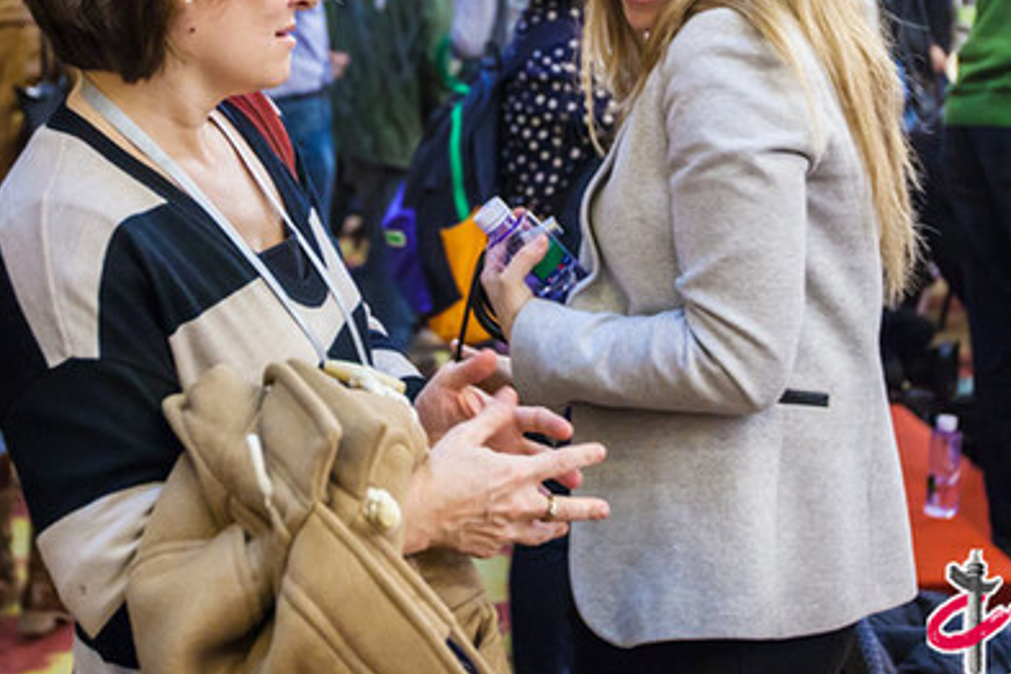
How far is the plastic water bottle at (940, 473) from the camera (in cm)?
346.9
